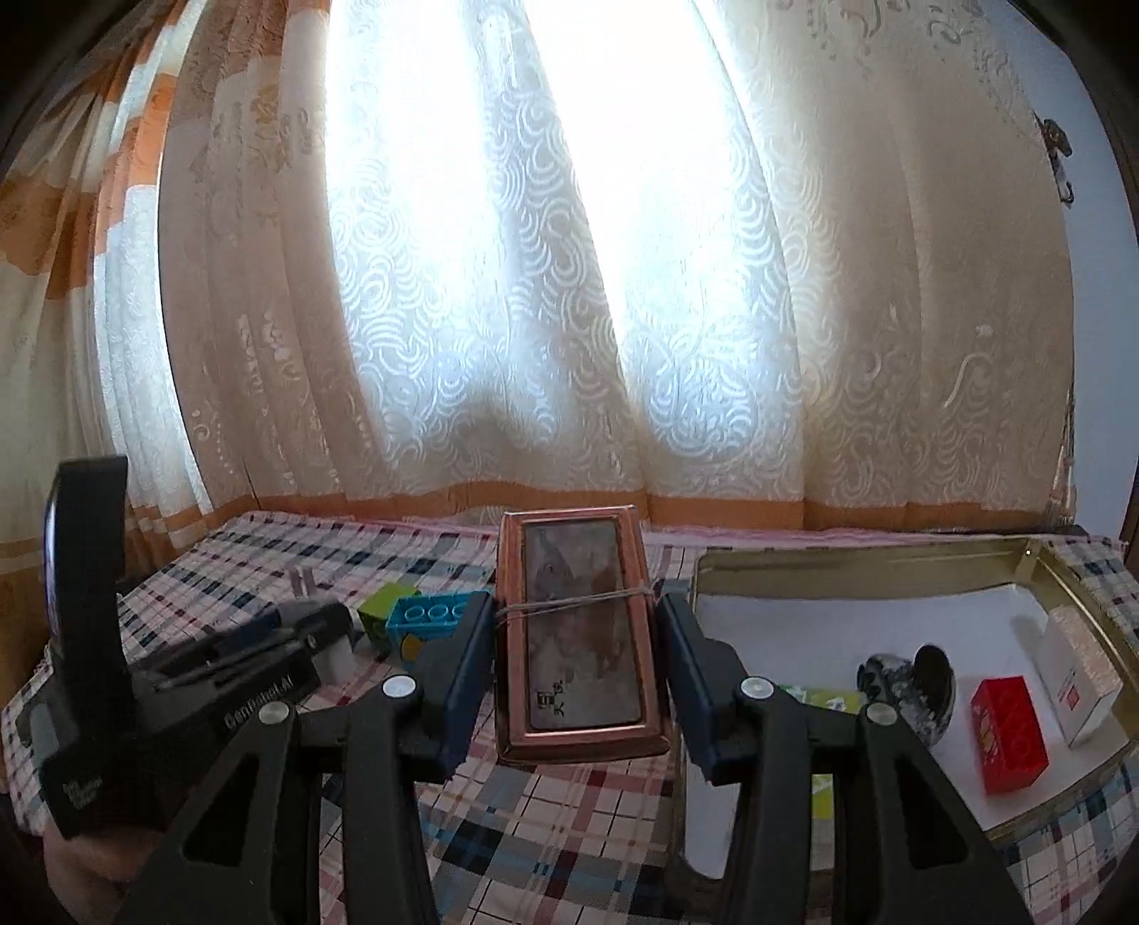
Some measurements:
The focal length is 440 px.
To set a cup down as far from the gold tin tray located at 841,563 as possible, which side of the image should it go on, right or left? Answer in JSON.
=> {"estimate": "left"}
Moving the gold tin tray located at 841,563 away from the photo's centre by pushing: which side is the pusher on, right or left? Answer in JSON.
=> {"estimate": "left"}
